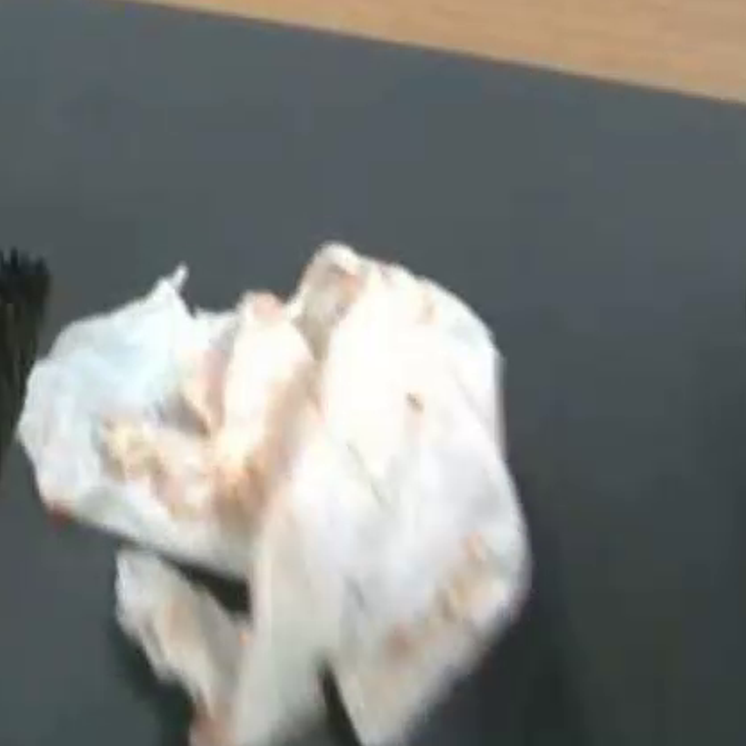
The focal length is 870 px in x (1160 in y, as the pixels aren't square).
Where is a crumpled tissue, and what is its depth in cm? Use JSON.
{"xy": [295, 477], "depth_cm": 13.3}
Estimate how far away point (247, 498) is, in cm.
13.7
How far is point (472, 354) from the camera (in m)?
0.148
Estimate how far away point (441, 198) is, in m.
0.214
